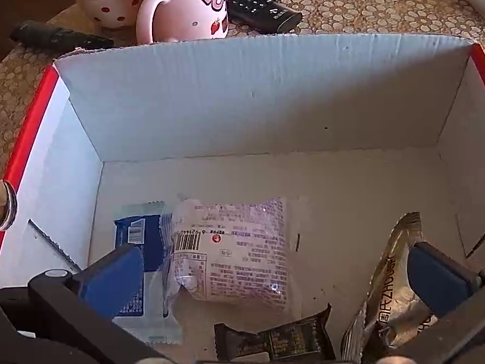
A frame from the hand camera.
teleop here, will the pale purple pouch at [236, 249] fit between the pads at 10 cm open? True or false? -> true
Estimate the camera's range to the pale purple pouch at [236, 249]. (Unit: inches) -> Estimated at 9.0 in.
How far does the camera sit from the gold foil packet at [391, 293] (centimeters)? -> I'd estimate 20.3 cm.
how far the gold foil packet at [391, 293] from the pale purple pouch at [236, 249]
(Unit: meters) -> Approximately 0.089 m.
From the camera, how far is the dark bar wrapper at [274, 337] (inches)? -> Its depth is about 8.3 in.
